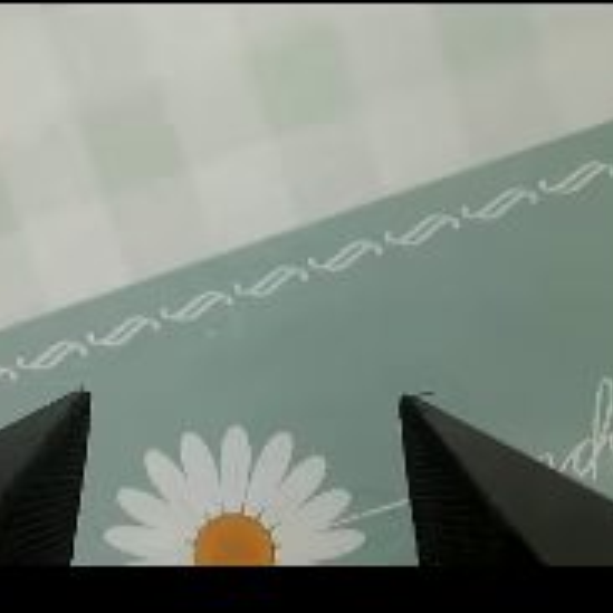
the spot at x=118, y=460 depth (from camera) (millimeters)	367
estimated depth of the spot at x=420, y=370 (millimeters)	367
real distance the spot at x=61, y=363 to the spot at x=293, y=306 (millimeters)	108
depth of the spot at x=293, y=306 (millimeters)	360
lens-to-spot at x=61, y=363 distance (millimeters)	359
